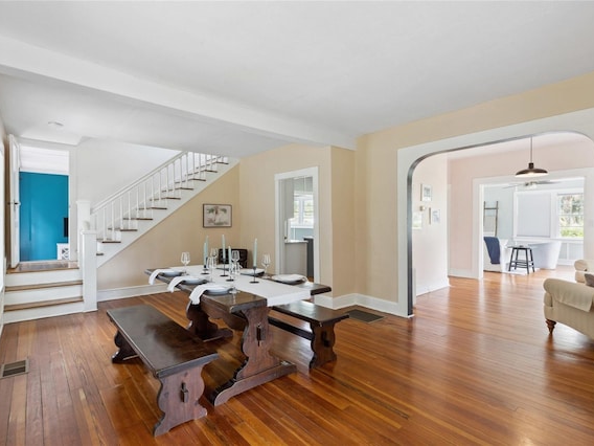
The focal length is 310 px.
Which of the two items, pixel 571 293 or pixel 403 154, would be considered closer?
pixel 571 293

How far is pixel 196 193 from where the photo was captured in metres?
6.23

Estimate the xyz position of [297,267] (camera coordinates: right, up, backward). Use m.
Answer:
(0.01, -0.98, -6.91)

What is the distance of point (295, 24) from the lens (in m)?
2.09

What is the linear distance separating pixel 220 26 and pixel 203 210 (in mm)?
4592

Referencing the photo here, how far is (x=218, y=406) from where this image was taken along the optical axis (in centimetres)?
219

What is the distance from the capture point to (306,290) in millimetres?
2582

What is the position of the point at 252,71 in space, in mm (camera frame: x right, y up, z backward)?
(-392, 1330, -2739)

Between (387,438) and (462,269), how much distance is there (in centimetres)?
620

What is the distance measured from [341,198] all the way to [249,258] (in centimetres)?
274

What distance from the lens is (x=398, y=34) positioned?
2207 millimetres

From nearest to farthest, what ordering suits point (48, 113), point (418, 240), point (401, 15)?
point (401, 15) → point (48, 113) → point (418, 240)

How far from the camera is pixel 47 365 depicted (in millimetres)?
2780

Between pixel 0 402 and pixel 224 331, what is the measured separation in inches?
74.1

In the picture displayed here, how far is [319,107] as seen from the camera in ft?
11.9

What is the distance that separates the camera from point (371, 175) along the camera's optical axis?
15.6 ft

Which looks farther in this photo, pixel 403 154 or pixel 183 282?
pixel 403 154

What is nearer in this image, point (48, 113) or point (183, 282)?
point (183, 282)

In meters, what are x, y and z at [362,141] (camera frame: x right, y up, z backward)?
(1.02, 1.26, -4.89)

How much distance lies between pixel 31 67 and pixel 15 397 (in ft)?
8.07

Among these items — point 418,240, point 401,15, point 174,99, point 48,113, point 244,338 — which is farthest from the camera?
point 418,240

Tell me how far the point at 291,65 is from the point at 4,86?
296cm

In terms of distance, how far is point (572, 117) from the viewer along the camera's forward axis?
2.95m
